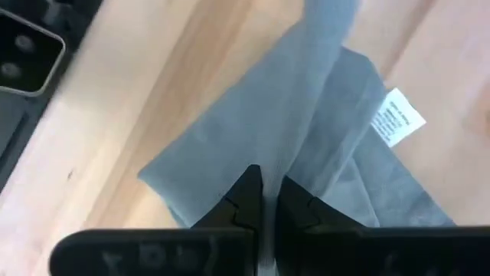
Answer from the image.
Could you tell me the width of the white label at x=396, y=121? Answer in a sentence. From the image, the width of the white label at x=396, y=121 is estimated at 2 centimeters.
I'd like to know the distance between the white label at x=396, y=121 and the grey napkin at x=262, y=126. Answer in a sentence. The vector from the white label at x=396, y=121 to the grey napkin at x=262, y=126 has a length of 7 centimeters.
